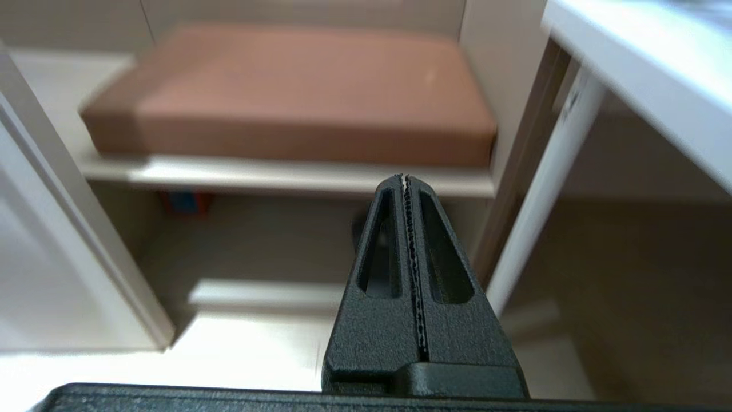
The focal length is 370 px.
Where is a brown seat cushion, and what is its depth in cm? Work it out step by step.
Location: (263, 92)
Endpoints: (107, 86), (484, 101)
Span in pixels = √((484 − 107)² + (101 − 86)²) = 377 px
True span ≈ 63.4 cm
Distance = focal length × true span / span in pixels = 370 × 63.4 / 377 = 62.2 cm
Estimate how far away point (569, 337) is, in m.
0.844
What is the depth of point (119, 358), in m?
0.754
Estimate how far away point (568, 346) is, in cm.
82.7
